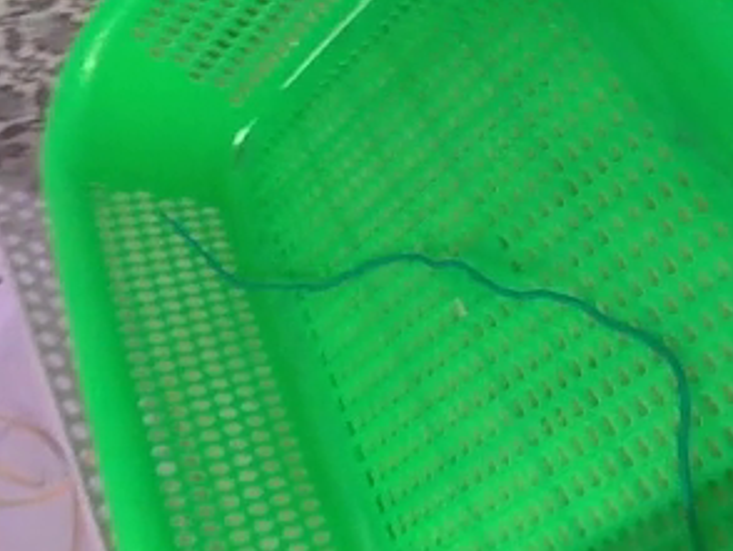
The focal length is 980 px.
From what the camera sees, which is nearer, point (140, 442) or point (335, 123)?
point (140, 442)

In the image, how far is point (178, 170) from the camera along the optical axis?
1.550 ft

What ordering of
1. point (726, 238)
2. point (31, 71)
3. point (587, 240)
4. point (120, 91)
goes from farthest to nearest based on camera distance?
point (31, 71) > point (120, 91) > point (587, 240) > point (726, 238)

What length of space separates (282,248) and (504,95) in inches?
5.11

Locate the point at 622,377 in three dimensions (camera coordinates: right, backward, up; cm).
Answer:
(8.6, -34.6, -3.5)

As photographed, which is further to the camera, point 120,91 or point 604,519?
point 120,91

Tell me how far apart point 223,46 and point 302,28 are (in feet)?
0.128

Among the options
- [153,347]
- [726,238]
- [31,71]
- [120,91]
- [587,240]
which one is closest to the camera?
[726,238]

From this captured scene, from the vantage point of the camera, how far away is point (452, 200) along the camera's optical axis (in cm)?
40.7

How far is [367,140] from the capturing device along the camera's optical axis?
0.445 metres

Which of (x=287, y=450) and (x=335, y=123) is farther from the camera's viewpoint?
(x=335, y=123)

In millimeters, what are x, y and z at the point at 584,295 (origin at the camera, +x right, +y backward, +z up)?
(77, -360, -7)

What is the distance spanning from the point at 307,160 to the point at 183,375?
0.125 m

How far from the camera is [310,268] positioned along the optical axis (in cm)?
45.2

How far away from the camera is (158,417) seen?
0.381 metres

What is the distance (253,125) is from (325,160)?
0.054 metres

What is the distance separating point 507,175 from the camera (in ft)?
1.288

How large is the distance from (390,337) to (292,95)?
14.0 centimetres

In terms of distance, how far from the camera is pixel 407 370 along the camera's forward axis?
0.402 metres

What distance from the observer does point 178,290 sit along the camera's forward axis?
43.3 centimetres

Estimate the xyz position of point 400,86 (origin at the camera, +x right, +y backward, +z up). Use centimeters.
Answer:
(1.4, -43.9, 8.4)

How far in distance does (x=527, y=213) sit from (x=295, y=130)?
14.1 centimetres

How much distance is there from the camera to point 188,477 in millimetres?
371
